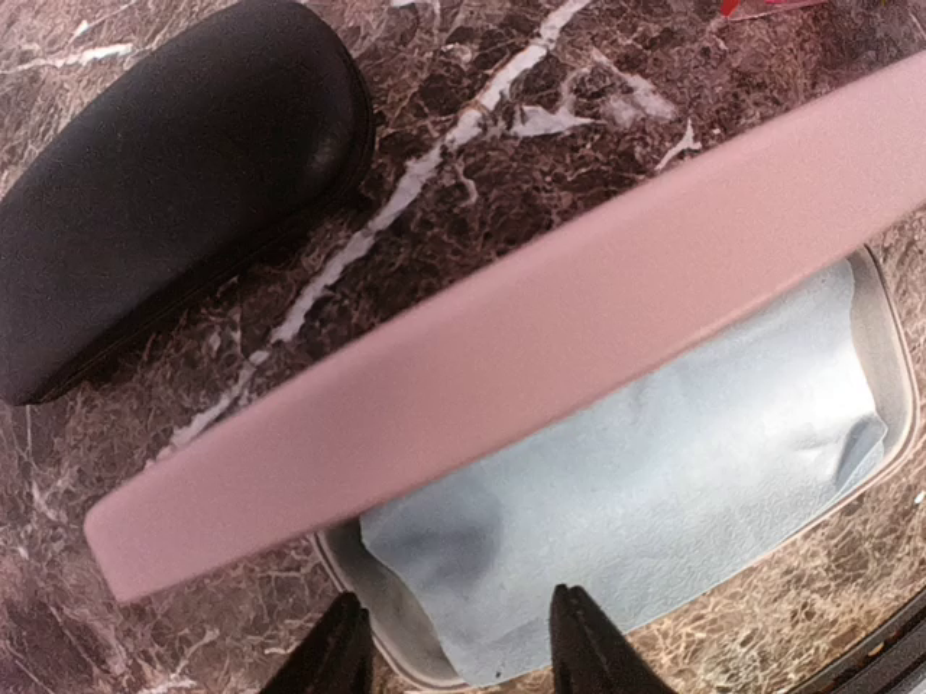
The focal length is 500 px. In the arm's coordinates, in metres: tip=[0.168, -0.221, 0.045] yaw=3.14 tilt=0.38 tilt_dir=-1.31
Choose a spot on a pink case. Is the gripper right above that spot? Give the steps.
Pink case: at (641, 278)
Spot straight below the gripper: (472, 555)
Gap right in the image ≈ 0.021 m
Gap up in the image ≈ 0.063 m
Image right, in the arm's axes = (cos(yaw), sin(yaw)) = (cos(3.14), sin(3.14)) = (-1.000, 0.002)
Image up, in the arm's axes = (-sin(yaw), cos(yaw)) = (-0.002, -1.000)
Move = gap right × image right + gap up × image up = 0.021 × (-1.000, 0.002) + 0.063 × (-0.002, -1.000) = (-0.021, -0.063) m
Goal = tip + move = (0.168, -0.221) + (-0.021, -0.063) = (0.147, -0.284) m
Length of the move = √((-0.021)² + (-0.063)²) = 0.066 m
Lined up (within 0.02 m)? 0.066 ≥ 0.02, so no
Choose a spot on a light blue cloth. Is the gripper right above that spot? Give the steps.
Light blue cloth: at (647, 498)
Spot straight below the gripper: (472, 555)
Gap right in the image ≈ 0.045 m
Gap up in the image ≈ 0.015 m
Image right, in the arm's axes = (cos(yaw), sin(yaw)) = (cos(3.14), sin(3.14)) = (-1.000, 0.002)
Image up, in the arm's axes = (-sin(yaw), cos(yaw)) = (-0.002, -1.000)
Move = gap right × image right + gap up × image up = 0.045 × (-1.000, 0.002) + 0.015 × (-0.002, -1.000) = (-0.045, -0.015) m
Goal = tip + move = (0.168, -0.221) + (-0.045, -0.015) = (0.123, -0.236) m
Length of the move = √((-0.045)² + (-0.015)²) = 0.047 m
Lined up (within 0.02 m)? 0.047 ≥ 0.02, so no
